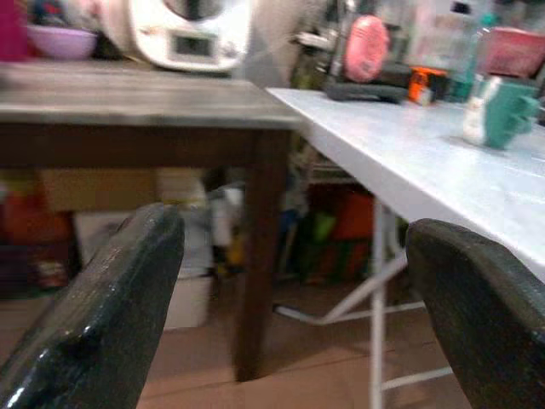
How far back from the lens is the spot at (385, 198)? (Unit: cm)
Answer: 40.0
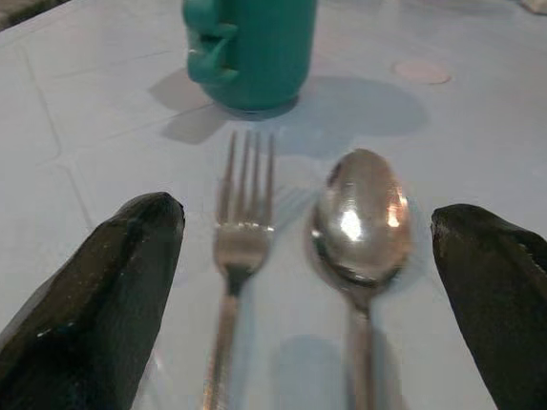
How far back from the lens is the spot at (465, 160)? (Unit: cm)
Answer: 21.6
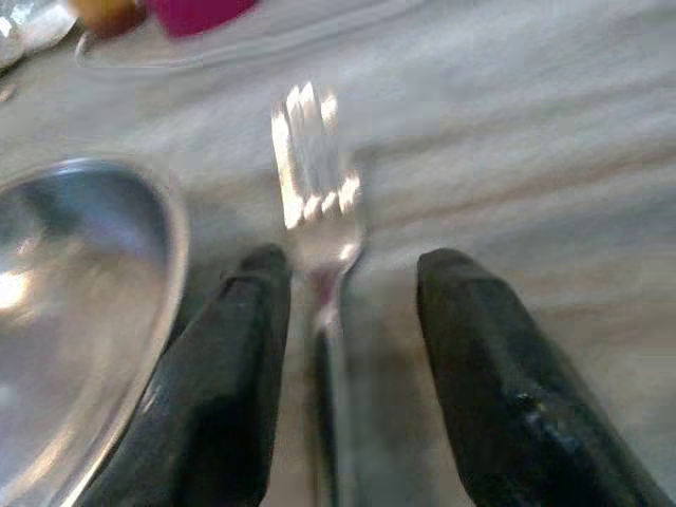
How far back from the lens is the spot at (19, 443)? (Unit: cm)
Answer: 11.8
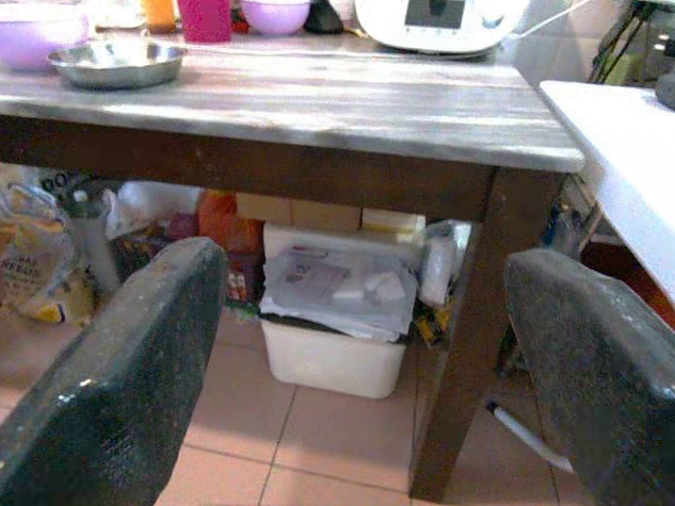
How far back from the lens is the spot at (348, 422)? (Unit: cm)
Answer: 95.2
